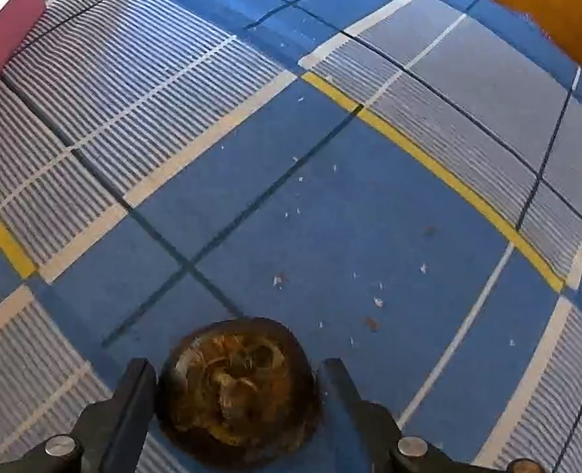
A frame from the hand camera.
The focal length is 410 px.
Input: Tell me how far into the scene the spot at pixel (30,70) sits, measured from the camera.
A. 8.1 centimetres
B. 17.7 centimetres
Output: B.
Input: Compare the depth of the spot at pixel (495,54) and the spot at pixel (249,413). Which is farther?
A. the spot at pixel (495,54)
B. the spot at pixel (249,413)
Output: A.
Input: Which is closer to where the photo was taken from, the spot at pixel (421,75) or the spot at pixel (87,450)?
A. the spot at pixel (421,75)
B. the spot at pixel (87,450)
Output: B.
Input: The spot at pixel (468,6) or the spot at pixel (319,70), farther from camera?
A. the spot at pixel (468,6)
B. the spot at pixel (319,70)
Output: A.
Input: Now find how far the spot at pixel (87,450) is from the spot at pixel (249,413).
A. 4.3 centimetres
B. 9.0 centimetres
Output: A.
Input: Report the point-to-point distance between the spot at pixel (319,70) and the spot at pixel (421,75).
A. 8.6 centimetres
B. 6.0 centimetres
Output: B.
Input: Judging from the image, how far is the spot at pixel (30,70) from the spot at pixel (495,54)?
A. 61.2 centimetres
B. 13.5 centimetres
C. 28.7 centimetres
D. 6.3 centimetres
Output: C.
